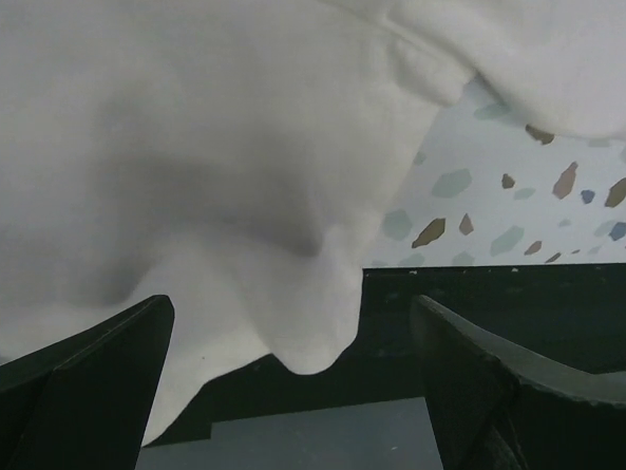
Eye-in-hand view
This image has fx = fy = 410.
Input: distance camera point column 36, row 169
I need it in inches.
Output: ~5.5 inches
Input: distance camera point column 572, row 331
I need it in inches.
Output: ~11.3 inches
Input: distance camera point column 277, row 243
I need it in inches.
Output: ~7.2 inches
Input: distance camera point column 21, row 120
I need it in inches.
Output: ~5.1 inches
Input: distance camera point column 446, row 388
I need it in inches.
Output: ~4.3 inches
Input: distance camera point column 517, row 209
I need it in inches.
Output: ~8.2 inches
